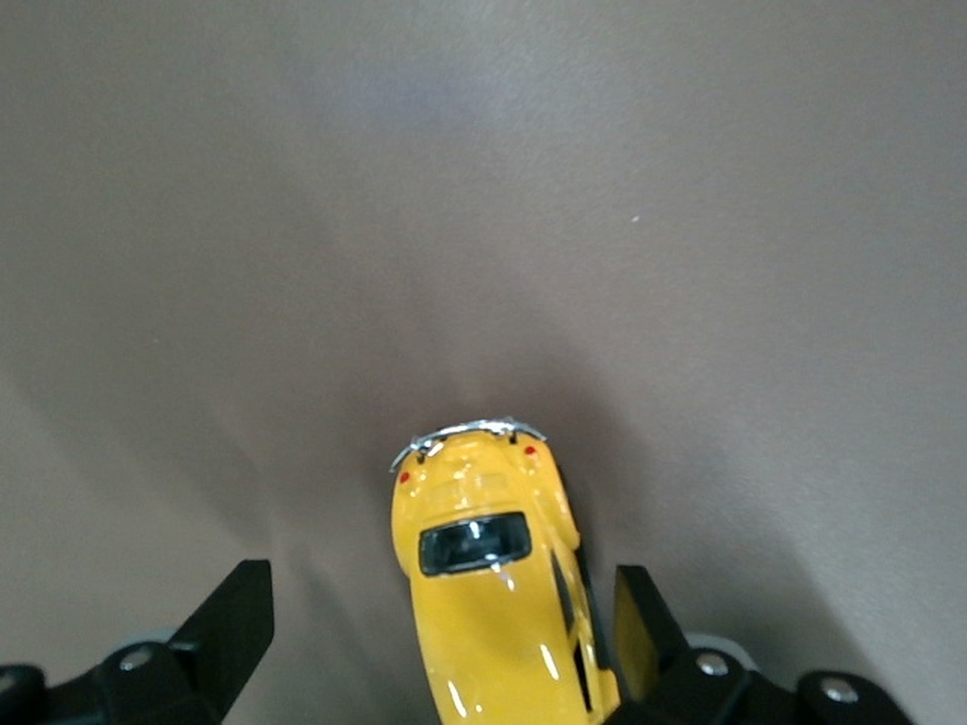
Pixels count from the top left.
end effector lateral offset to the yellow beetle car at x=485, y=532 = 0.01 metres right.
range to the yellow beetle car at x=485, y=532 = 0.14 metres.
